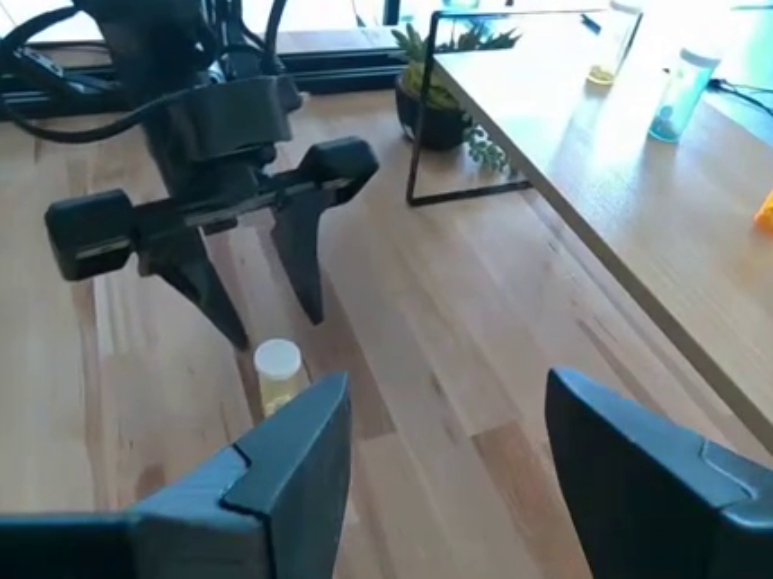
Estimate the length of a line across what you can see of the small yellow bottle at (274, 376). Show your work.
Real span ≈ 2.6 cm
Edge pixels: (259, 380), (303, 371)
Apparent span = √((303 - 259)² + (380 - 371)²) = 45 px
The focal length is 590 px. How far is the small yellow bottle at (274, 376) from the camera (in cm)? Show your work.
Depth = focal length · real span / apparent span = 590 · 2.6 / 45 = 34.1 cm
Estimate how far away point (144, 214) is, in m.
0.303
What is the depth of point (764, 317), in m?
0.290
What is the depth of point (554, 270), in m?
0.522
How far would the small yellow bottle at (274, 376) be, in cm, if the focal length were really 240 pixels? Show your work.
Depth = focal length · real span / apparent span = 240 · 2.6 / 45 = 13.9 cm
